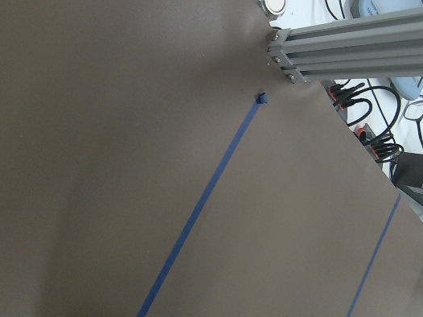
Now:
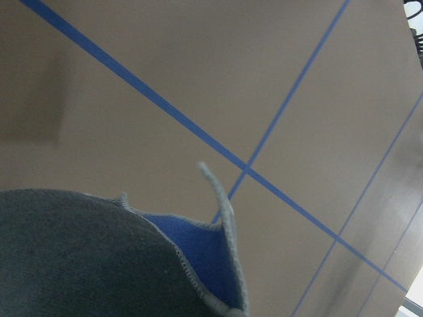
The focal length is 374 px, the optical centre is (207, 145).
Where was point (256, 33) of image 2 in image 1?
[103, 181]
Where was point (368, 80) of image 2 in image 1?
[307, 204]
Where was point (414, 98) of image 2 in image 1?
[386, 210]
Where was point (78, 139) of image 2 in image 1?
out of view
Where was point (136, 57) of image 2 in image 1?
out of view
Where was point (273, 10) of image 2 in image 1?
[125, 149]
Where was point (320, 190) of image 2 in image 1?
out of view
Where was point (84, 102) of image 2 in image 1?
out of view
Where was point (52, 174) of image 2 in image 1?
out of view
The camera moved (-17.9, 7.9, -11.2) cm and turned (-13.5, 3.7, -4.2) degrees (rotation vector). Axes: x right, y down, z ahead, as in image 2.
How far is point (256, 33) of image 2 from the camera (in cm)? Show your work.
Same point in image 1: (103, 181)
Lens distortion: small
Without the rotation = (103, 181) rotated by (13.5, -3.7, 4.2) degrees = (76, 83)
Shift in x = 76 - 256 = -180 px
Pixels from centre = 76 - 207 = -131 px
Depth = (focal length * move right - pixels from centre * move ahead) / shift = (374 * (-17.9) - (-131) * (-11.2)) / (-180) = (-6694.6 - 1467.2) / (-180) = -8161.8 / (-180) = 45.3 cm
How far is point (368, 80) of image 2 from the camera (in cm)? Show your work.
Same point in image 1: (307, 204)
Lens distortion: small
Without the rotation = (307, 204) rotated by (13.5, -3.7, 4.2) degrees = (279, 121)
Shift in x = 279 - 368 = -89 px
Pixels from centre = 279 - 207 = 72 px
Depth = (focal length * move right - pixels from centre * move ahead) / shift = (374 * (-17.9) - 72 * (-11.2)) / (-89) = (-6694.6 - (-806.4)) / (-89) = -5888.2 / (-89) = 66.2 cm
